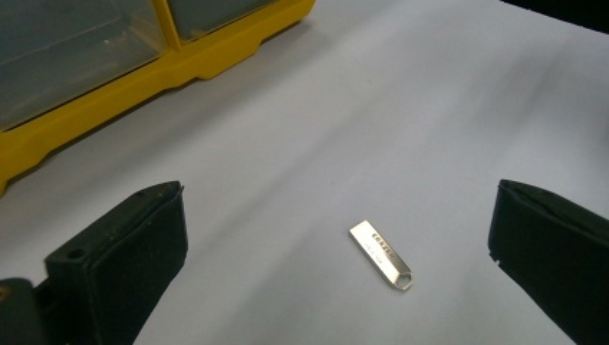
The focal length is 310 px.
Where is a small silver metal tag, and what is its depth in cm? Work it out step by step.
Pixel: (381, 253)
Edges: (356, 226), (408, 287)
Span in pixels = √((408 − 356)² + (287 − 226)²) = 80 px
Real span ≈ 3.8 cm
Depth = focal length × real span / span in pixels = 310 × 3.8 / 80 = 14.7 cm
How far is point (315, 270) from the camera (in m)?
0.15
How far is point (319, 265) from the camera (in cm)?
15.3
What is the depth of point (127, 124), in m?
0.20
